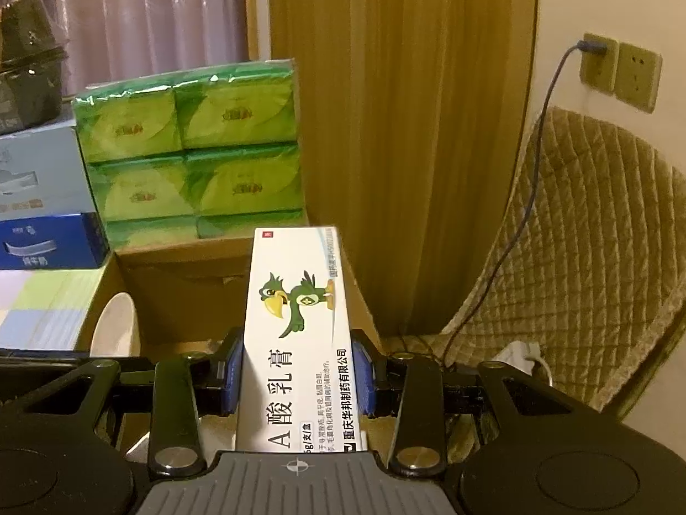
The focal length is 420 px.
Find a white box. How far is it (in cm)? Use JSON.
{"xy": [299, 404], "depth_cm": 11.5}
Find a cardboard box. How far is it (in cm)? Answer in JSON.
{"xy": [22, 174], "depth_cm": 47.4}
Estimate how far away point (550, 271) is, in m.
0.606
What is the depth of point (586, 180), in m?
0.523
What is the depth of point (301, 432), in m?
0.108
